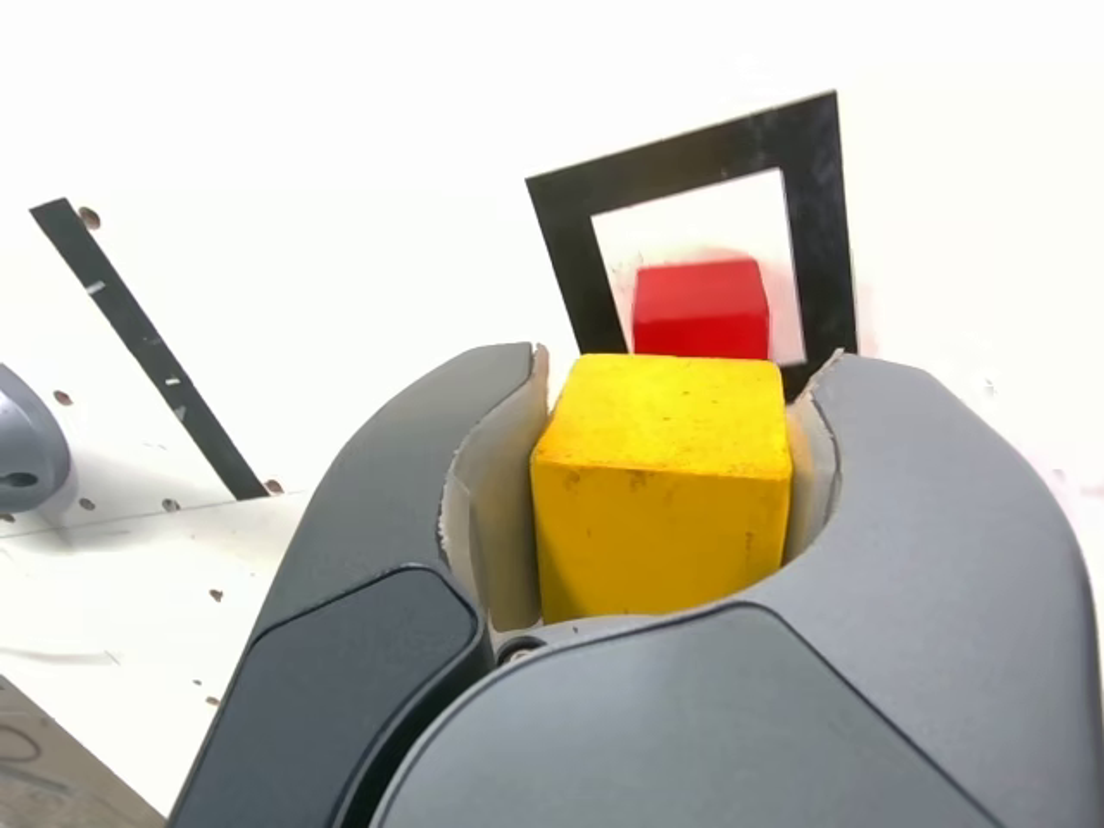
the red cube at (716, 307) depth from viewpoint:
0.198 metres.
